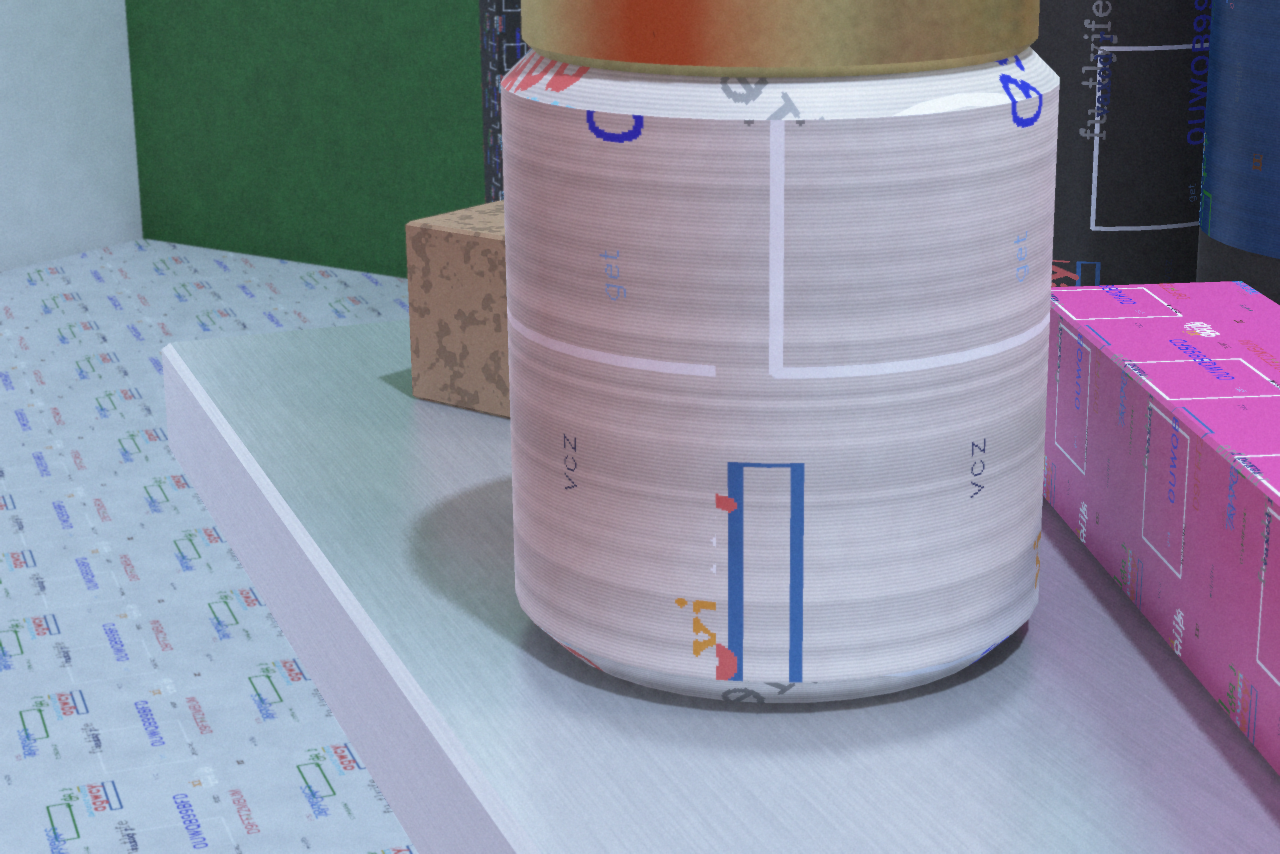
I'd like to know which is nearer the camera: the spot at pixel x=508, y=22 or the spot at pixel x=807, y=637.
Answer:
The spot at pixel x=807, y=637.
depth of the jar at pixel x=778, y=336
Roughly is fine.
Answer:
33 cm.
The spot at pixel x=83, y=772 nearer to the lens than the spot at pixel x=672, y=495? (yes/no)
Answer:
No.
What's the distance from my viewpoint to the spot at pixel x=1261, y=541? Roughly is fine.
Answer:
33 cm.
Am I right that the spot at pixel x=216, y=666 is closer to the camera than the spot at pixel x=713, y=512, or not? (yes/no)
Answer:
No.
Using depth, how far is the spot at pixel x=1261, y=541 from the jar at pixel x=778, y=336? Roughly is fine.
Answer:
8 cm.
